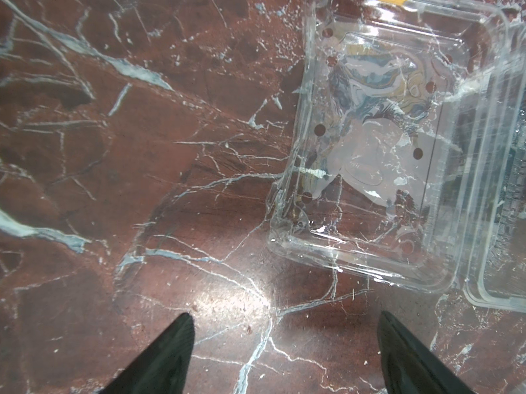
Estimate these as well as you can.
Input: on the wrist cam picture how far up or down is the container at [415, 196] from where the fingers aim
I need it in centimetres.
Output: up 0.3
Input: How far is the container at [415, 196] in front of your fingers, counting only the gripper's forward direction? I need it in centimetres. Leave out the unit.
Output: 10.7
Input: Do I correct left or right to get aligned with the container at [415, 196]?
Output: right
